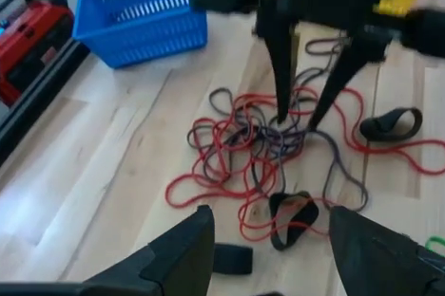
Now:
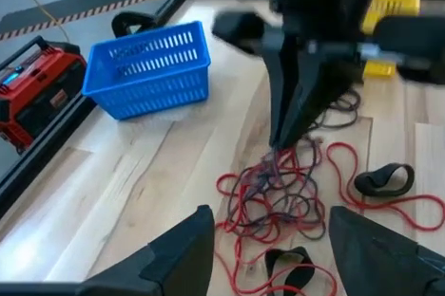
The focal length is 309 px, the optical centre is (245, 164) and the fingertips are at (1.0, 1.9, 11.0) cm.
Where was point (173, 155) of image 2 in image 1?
[172, 103]
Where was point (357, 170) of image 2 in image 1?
[362, 115]
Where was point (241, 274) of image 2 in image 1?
[245, 218]
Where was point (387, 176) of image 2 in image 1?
[393, 121]
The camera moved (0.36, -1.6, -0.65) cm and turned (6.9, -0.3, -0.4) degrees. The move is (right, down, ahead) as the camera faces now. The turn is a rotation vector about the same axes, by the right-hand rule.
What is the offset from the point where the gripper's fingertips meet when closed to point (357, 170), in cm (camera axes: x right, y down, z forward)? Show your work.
Same point in image 1: (362, 115)
Lens distortion: small
Without the rotation = (362, 115) rotated by (-6.9, 0.3, 0.4) degrees = (363, 153)
Parallax in y = 153 − 170 = -17 px
Pixels from centre = 153 − 164 = -11 px
Depth = (focal length × move down − pixels from centre × move ahead) / parallax = (309 × (-1.6) − (-11) × (-0.65)) / (-17) = (-494.4 − 7.15) / (-17) = -501.55 / (-17) = 29.5 cm
Right of the camera = (x − centre x) × depth / focal length = (357 − 245) × 29.5 / 309 = 10.7 cm
Down from the camera = (y − centre y) × depth / focal length = (170 − 164) × 29.5 / 309 = 0.6 cm
From the fingertips = (right, down, depth) − fingertips = (10.7, 0.6, 29.5) − (1.0, 1.9, 11.0) = (9.7, -1.3, 18.5) cm
If I closed now, would that point be between the fingertips? no
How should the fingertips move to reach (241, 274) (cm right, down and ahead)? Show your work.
Same point in image 1: (245, 218)
Lens distortion: small
Without the rotation = (245, 218) rotated by (-6.9, 0.3, 0.4) degrees = (246, 257)
Parallax in y = 257 − 274 = -17 px
Pixels from centre = 257 − 164 = 93 px
Depth = (focal length × move down − pixels from centre × move ahead) / parallax = (309 × (-1.6) − 93 × (-0.65)) / (-17) = (-494.4 − (-60.45)) / (-17) = -433.95 / (-17) = 25.5 cm
Right of the camera = (x − centre x) × depth / focal length = (241 − 245) × 25.5 / 309 = -0.3 cm
Down from the camera = (y − centre y) × depth / focal length = (274 − 164) × 25.5 / 309 = 9.1 cm
From the fingertips = (right, down, depth) − fingertips = (-0.3, 9.1, 25.5) − (1.0, 1.9, 11.0) = (-1.3, 7.2, 14.5) cm
If I closed now, would that point be between the fingertips? no
